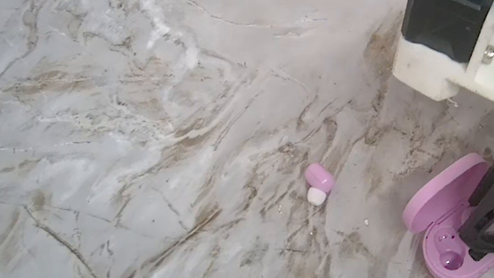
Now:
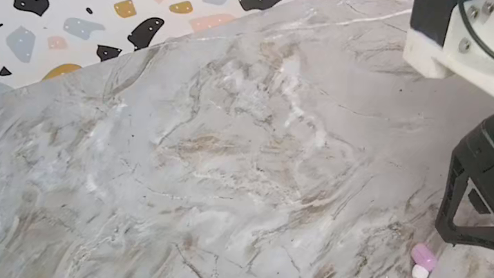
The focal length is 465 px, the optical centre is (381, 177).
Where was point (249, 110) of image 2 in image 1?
[102, 34]
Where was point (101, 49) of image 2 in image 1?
out of view
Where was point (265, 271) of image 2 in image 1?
[138, 221]
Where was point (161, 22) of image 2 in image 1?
out of view
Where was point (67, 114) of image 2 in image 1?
out of view
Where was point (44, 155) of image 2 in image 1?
out of view
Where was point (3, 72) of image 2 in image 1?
out of view
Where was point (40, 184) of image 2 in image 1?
out of view
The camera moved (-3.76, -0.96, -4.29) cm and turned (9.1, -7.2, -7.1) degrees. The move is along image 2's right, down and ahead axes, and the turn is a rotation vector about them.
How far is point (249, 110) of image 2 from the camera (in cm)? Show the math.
In image 1: (102, 34)
Lens distortion: small, but non-square pixels can throw off triangulation
Depth by eye ≈ 48.0 cm
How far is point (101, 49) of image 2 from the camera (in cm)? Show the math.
In image 1: out of view, so can't triangulate
Depth by eye ≈ 56.8 cm
